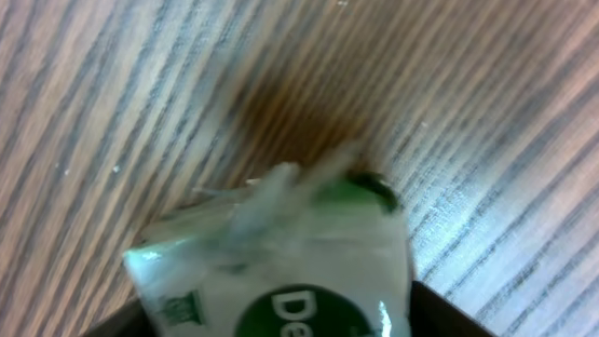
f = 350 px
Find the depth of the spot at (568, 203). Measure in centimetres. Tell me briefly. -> From the lens, the spot at (568, 203) is about 9 centimetres away.
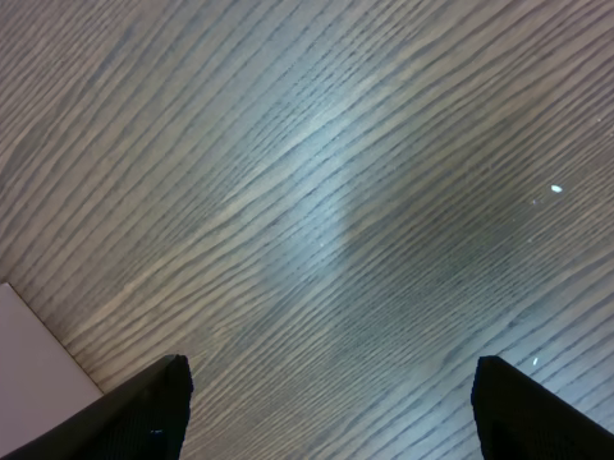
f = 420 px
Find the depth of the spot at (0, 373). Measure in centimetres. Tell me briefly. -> From the lens, the spot at (0, 373) is about 26 centimetres away.
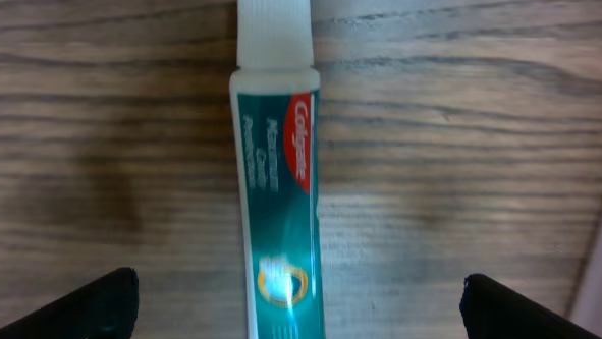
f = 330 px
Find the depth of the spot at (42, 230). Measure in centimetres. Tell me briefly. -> From the lens, the spot at (42, 230) is about 10 centimetres away.
